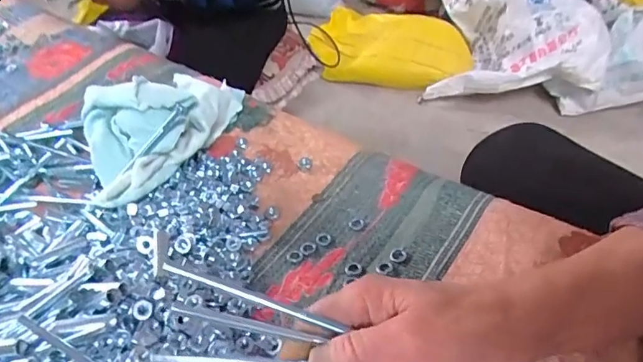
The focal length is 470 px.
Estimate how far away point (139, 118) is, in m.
0.431
